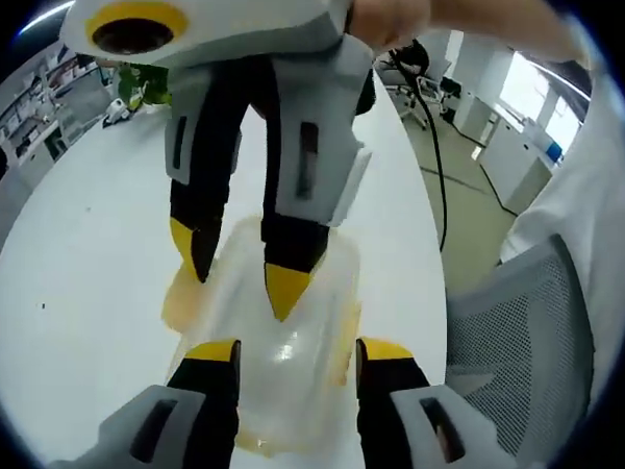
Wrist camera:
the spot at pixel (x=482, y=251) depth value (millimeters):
1334
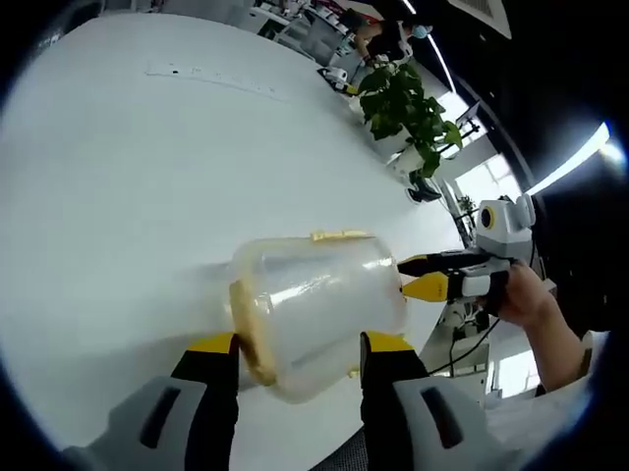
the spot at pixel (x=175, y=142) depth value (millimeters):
176
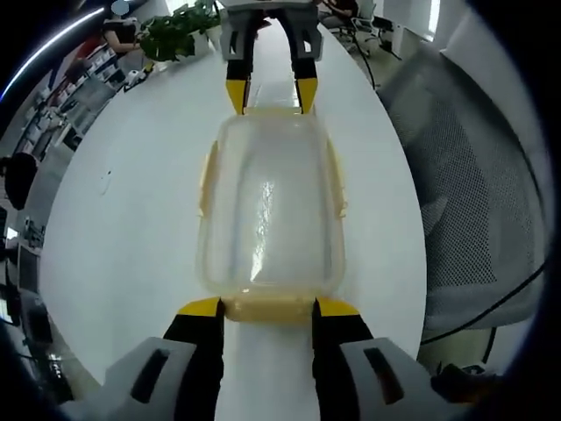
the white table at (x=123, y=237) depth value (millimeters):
233
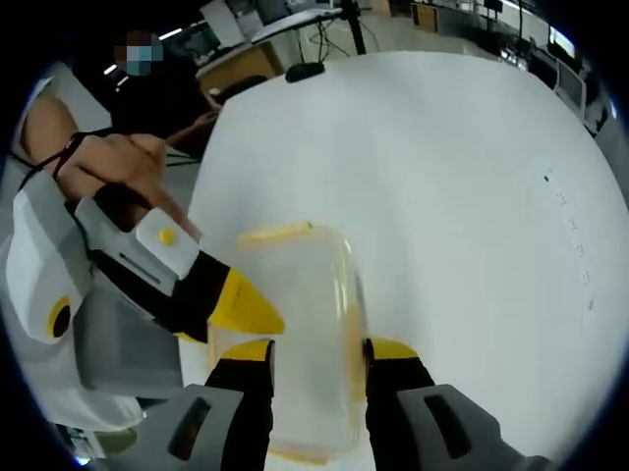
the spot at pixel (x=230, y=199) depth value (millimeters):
286
